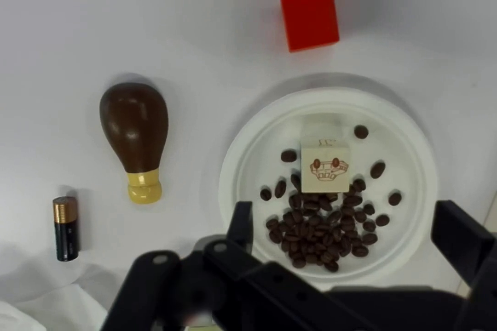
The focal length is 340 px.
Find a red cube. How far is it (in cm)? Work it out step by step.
Position in the image: (309, 25)
Edge pixels: (284, 26), (337, 19)
Span in the image = sqrt((337 - 284)^2 + (26 - 19)^2) = 53 px
Actual span: about 2.9 cm
Depth = focal length * actual span / span in the image = 340 * 2.9 / 53 = 18.6 cm
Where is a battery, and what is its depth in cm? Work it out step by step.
Position in the image: (66, 229)
Edge pixels: (64, 196), (69, 260)
Span in the image = sqrt((69 - 64)^2 + (260 - 196)^2) = 64 px
Actual span: about 4.9 cm
Depth = focal length * actual span / span in the image = 340 * 4.9 / 64 = 26.0 cm
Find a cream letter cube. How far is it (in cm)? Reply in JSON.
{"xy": [326, 169], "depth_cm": 20.7}
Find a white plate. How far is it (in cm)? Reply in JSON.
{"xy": [235, 174], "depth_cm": 23.5}
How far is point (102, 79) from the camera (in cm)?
22.8
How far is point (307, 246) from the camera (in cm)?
24.6
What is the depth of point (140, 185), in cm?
23.6
